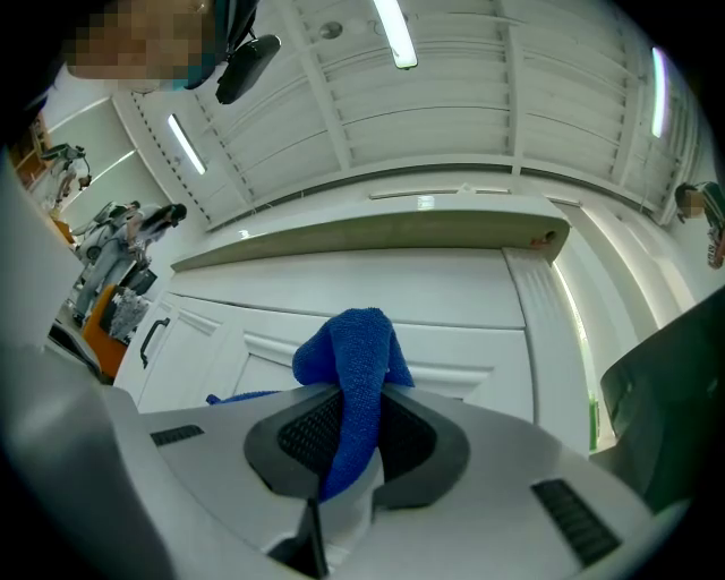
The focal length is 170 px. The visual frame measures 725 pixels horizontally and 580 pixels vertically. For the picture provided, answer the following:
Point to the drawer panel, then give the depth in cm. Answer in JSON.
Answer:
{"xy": [453, 364], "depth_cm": 10.3}

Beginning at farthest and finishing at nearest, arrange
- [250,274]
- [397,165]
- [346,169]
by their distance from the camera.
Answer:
[346,169], [397,165], [250,274]

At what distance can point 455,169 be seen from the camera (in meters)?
1.504

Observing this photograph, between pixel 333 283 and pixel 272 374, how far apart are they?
108 millimetres

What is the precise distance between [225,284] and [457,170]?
2.275 meters

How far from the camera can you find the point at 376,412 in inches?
3.26

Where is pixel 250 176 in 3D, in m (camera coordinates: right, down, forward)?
(-1.832, -1.983, 2.183)

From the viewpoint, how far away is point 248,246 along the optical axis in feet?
0.836

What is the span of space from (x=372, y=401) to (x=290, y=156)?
283.8 centimetres

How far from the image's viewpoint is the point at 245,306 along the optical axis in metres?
0.203

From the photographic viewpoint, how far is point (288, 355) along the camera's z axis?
0.140m

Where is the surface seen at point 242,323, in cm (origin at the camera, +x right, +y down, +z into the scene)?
(-14.2, 3.3, 17.9)

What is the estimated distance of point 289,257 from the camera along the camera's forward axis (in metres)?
0.243

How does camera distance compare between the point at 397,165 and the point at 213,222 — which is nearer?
the point at 397,165

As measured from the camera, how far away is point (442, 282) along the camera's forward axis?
14.7 cm

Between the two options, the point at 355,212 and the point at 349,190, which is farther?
the point at 349,190

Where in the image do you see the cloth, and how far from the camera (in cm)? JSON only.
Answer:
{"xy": [351, 374], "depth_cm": 8.9}

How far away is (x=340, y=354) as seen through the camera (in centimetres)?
9.6

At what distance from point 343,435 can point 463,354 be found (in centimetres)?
9.3
